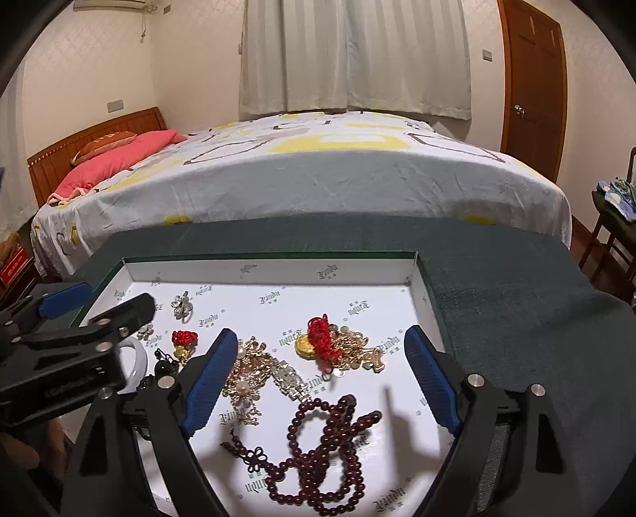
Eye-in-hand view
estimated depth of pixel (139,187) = 42.4 centimetres
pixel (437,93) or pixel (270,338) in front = Pixel (270,338)
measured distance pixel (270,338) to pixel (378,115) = 143.0 centimetres
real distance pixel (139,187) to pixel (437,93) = 176.0 centimetres
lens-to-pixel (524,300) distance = 18.0 centimetres
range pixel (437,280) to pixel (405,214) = 18.1 centimetres
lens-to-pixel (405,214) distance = 36.7 centimetres
